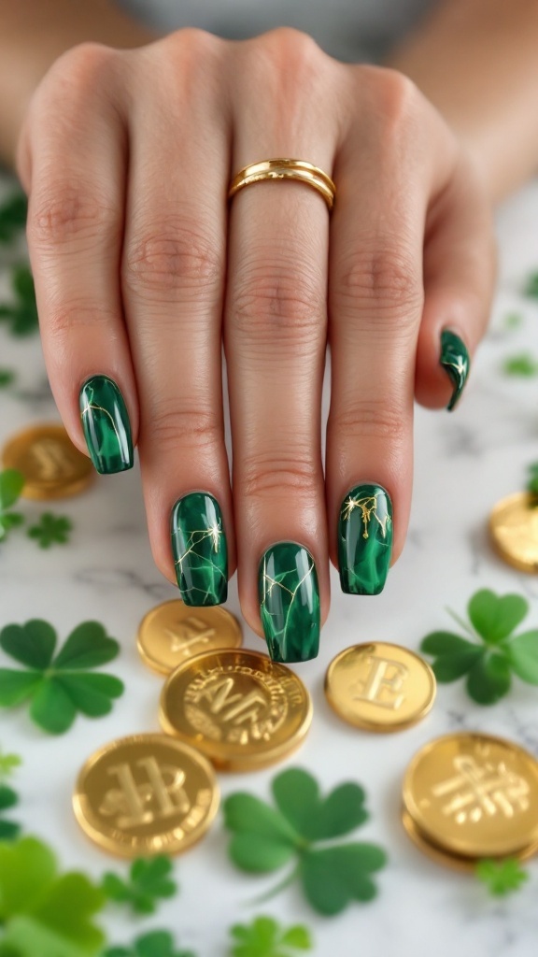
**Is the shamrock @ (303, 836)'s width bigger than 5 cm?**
No.

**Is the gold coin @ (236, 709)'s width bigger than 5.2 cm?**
No.

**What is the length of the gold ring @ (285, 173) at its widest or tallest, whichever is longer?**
About 1.9 cm.

